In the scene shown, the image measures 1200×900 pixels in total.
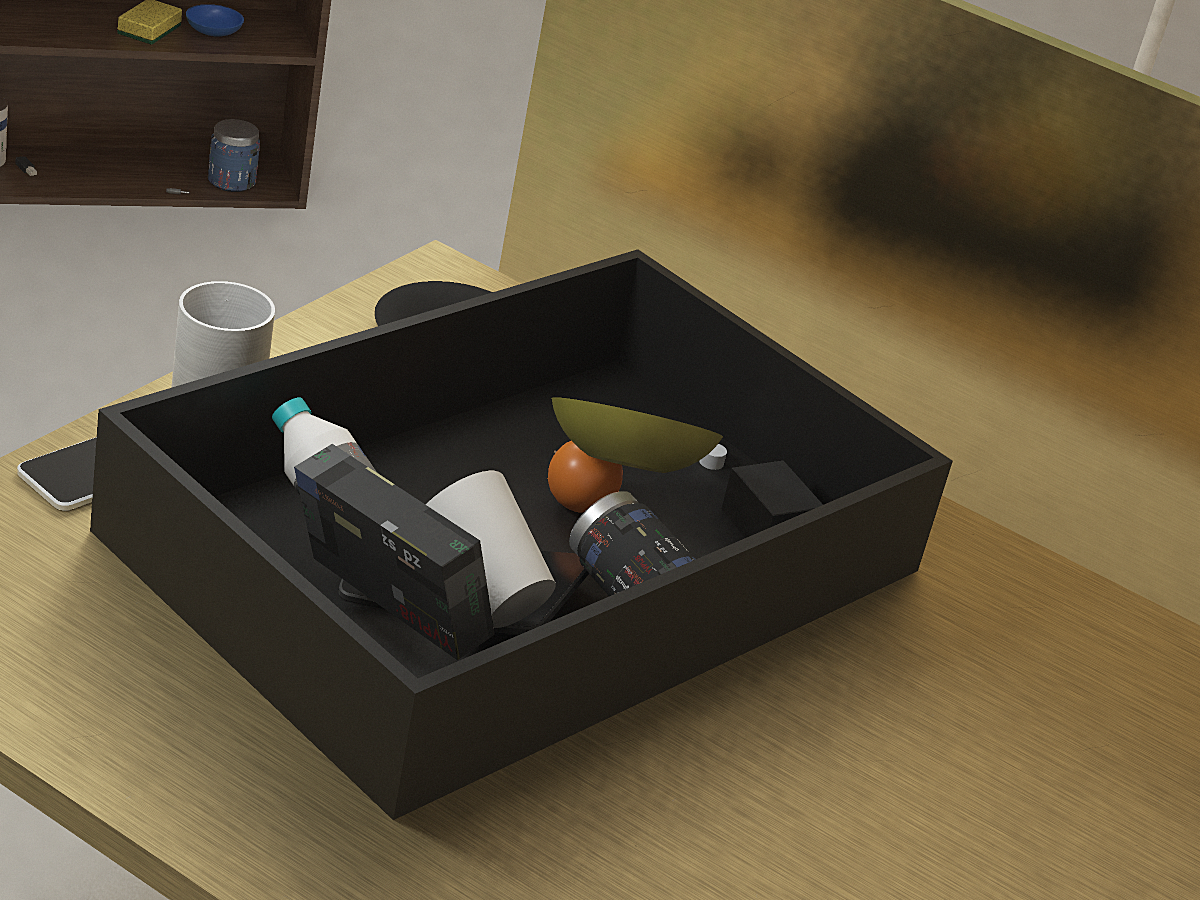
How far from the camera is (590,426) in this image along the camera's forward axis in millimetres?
1893

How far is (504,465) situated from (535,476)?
0.03 meters

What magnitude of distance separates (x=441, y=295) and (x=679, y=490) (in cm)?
35.7

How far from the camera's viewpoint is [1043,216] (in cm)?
215.8

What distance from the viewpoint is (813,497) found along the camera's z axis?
6.629 ft

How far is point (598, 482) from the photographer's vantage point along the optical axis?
6.498ft

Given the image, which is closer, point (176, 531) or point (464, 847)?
point (464, 847)

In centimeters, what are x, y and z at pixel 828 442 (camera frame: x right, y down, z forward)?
(20.6, -0.7, 206.4)

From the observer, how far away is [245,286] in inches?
80.04

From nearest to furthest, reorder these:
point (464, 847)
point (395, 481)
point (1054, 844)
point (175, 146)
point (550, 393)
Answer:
1. point (464, 847)
2. point (1054, 844)
3. point (395, 481)
4. point (550, 393)
5. point (175, 146)

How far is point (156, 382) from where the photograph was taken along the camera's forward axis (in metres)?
2.08

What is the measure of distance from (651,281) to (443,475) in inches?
11.82

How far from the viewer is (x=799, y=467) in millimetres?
2099

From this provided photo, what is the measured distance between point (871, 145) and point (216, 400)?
2.375ft

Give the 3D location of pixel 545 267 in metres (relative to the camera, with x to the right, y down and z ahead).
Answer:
(-0.060, -0.201, 2.523)

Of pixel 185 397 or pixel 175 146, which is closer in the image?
pixel 185 397

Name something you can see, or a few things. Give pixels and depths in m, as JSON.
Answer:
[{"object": "box", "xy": [765, 496], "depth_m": 2.008}, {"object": "cap", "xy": [715, 458], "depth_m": 2.108}]

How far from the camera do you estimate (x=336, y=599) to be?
1.86 meters
